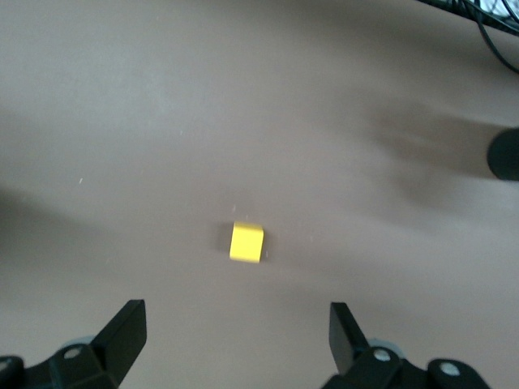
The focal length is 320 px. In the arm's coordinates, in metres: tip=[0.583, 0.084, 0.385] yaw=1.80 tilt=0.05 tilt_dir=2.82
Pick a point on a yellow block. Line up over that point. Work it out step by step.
Yellow block: at (247, 235)
Spot straight below the gripper: (247, 213)
Offset right in the image ≈ 0.000 m
Offset up in the image ≈ -0.032 m
Image right, in the arm's axes = (cos(yaw), sin(yaw)) = (cos(1.80), sin(1.80)) = (-0.227, 0.974)
Image up, in the arm's axes = (-sin(yaw), cos(yaw)) = (-0.974, -0.227)
Move = offset right × image right + offset up × image up = 0.000 × (-0.227, 0.974) + (-0.032) × (-0.974, -0.227) = (0.031, 0.007) m
Goal = tip + move = (0.583, 0.084) + (0.031, 0.007) = (0.614, 0.091) m
Distance to move = √(0.031² + 0.007²) = 0.032 m
Lined up to begin with (within 0.02 m)? 0.032 ≥ 0.02, so no
